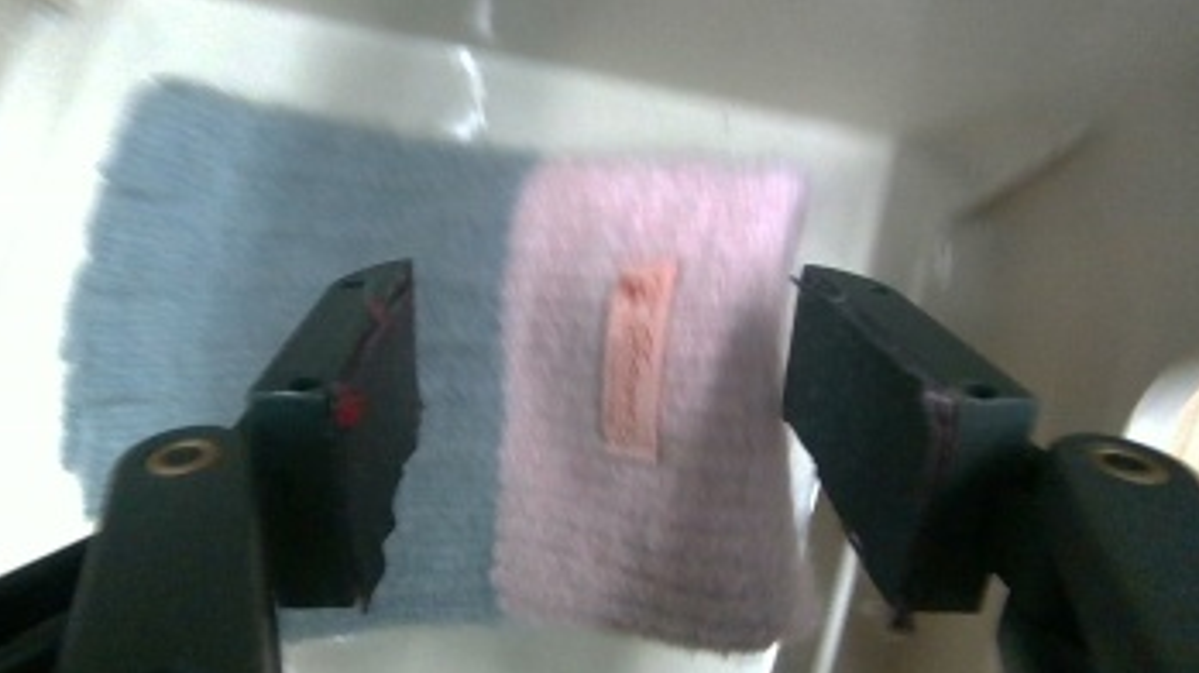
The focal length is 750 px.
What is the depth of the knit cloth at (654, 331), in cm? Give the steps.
Actual span ~ 8.1 cm
Edges: (654, 166), (654, 636)
Span in pixels = 636 - 166 = 470 px
Distance from the camera = focal length * actual span / span in pixels = 750 * 8.1 / 470 = 12.9 cm
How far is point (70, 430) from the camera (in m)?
0.167
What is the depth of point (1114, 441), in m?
0.069
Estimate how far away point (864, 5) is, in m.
0.123
